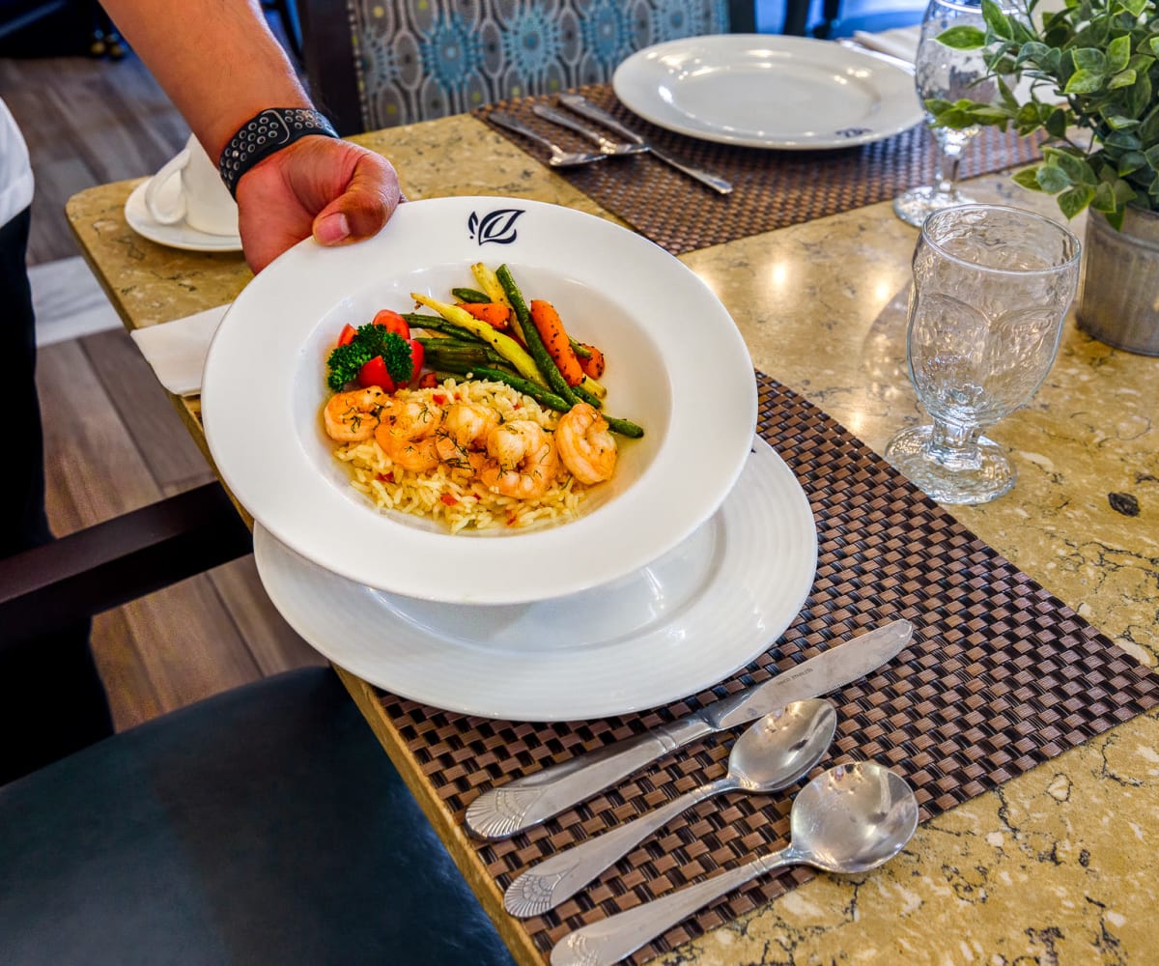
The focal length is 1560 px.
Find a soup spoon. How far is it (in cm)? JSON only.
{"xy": [747, 773], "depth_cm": 67.8}
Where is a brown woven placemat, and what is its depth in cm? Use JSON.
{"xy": [748, 173], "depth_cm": 115.7}
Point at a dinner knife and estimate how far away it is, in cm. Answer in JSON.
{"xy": [674, 735], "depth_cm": 68.6}
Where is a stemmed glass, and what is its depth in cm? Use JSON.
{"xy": [980, 339], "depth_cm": 81.0}
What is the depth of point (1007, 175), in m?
1.158
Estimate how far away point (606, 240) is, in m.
0.894
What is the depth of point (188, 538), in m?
0.881
